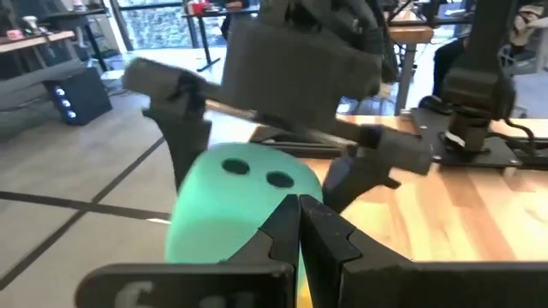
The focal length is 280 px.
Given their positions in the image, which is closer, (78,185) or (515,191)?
(515,191)

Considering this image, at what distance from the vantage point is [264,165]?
16.8 cm

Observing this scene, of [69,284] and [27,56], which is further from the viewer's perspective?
[27,56]

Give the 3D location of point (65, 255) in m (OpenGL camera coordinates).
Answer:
(-1.134, -0.533, -1.481)

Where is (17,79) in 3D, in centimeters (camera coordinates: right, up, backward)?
(-247.8, 73.7, -263.8)

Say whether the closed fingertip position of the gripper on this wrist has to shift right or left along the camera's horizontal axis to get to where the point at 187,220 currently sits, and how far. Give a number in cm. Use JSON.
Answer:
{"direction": "left", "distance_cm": 5.2}

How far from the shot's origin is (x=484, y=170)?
0.442 metres

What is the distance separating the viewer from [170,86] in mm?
151

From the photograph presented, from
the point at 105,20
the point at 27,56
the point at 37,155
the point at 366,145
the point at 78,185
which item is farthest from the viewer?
the point at 105,20

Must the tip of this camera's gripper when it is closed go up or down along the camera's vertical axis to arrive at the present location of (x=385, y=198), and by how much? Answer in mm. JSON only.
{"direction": "down", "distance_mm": 43}

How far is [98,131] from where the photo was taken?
9.213 feet

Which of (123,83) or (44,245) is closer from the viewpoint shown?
(123,83)

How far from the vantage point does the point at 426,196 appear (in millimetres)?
406

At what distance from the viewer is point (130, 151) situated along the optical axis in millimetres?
2411

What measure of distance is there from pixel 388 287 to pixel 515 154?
540 millimetres

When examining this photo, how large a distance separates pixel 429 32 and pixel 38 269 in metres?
2.380

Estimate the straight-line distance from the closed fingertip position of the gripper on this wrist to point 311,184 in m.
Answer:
0.060

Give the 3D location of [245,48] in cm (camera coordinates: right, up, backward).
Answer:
(-1.1, 3.8, -9.8)

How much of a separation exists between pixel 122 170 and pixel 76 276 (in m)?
0.957

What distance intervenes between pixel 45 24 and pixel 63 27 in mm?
208

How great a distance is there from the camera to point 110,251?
147.4 centimetres

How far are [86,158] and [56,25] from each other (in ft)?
6.920

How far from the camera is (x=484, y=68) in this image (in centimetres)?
37.2

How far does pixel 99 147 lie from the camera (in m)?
2.523

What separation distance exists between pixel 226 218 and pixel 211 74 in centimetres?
430.6

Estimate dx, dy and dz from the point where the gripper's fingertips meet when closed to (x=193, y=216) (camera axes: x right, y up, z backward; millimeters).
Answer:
(-50, -9, -23)

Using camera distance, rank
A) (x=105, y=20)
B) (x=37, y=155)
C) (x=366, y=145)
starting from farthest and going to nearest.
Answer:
(x=105, y=20)
(x=37, y=155)
(x=366, y=145)
